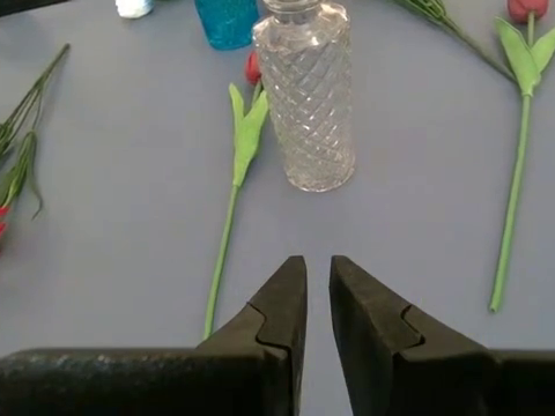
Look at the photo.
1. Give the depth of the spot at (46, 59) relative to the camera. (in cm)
It's 46.8 cm away.
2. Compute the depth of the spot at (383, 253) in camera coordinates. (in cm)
The camera is 23.5 cm from the spot at (383, 253).
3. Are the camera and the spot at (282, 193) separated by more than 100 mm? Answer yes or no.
yes
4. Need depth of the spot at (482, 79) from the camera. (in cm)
Its depth is about 31.4 cm.
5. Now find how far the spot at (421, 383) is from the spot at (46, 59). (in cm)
Just about 55.9 cm.
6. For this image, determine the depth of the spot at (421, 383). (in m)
The spot at (421, 383) sits about 0.052 m away.
